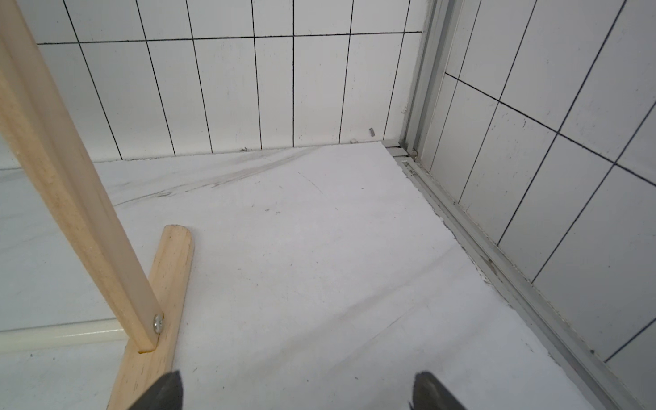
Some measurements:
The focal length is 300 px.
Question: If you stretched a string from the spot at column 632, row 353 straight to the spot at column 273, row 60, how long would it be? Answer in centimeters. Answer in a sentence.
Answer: In the real scene, the spot at column 632, row 353 and the spot at column 273, row 60 are separated by 44.0 centimeters, point to point.

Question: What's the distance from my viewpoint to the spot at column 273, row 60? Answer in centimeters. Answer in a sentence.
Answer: The camera's distance to the spot at column 273, row 60 comes out to 40.3 centimeters.

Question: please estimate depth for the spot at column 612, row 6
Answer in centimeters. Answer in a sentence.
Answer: Seen from the camera, the spot at column 612, row 6 lies at a depth of 24.1 centimeters.

